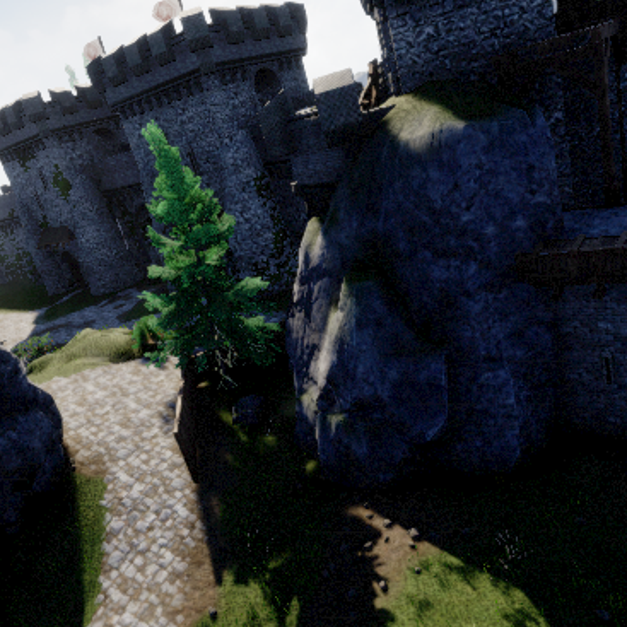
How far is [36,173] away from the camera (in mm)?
47712

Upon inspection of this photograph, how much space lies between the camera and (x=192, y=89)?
33517 millimetres

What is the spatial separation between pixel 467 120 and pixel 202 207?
10.6 meters

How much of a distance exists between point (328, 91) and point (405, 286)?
6905 mm

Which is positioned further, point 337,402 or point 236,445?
point 236,445

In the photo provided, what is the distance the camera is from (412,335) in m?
16.4

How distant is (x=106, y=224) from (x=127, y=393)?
96.7 feet

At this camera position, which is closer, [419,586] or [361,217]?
[419,586]

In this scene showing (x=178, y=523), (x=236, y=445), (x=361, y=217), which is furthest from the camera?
(x=236, y=445)

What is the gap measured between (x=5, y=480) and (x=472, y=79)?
19129 millimetres

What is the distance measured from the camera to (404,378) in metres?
16.3

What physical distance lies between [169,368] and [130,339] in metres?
3.47

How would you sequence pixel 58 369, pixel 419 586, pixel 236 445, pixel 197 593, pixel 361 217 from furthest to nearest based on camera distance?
pixel 58 369 → pixel 236 445 → pixel 361 217 → pixel 197 593 → pixel 419 586

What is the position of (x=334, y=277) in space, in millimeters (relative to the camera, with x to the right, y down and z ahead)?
(653, -1234, 18557)

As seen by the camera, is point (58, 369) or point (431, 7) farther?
point (58, 369)

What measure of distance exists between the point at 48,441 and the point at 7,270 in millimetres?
58806

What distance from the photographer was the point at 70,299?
162 ft

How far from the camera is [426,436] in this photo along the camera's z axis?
16.0 metres

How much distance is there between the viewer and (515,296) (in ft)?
51.1

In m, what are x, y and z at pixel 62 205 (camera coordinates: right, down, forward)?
(-22.46, -9.62, 47.71)

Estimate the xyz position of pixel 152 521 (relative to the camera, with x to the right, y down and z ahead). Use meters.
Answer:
(-4.93, 6.34, 16.65)

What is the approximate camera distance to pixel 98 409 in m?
21.6

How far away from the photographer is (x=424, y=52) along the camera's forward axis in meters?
17.8
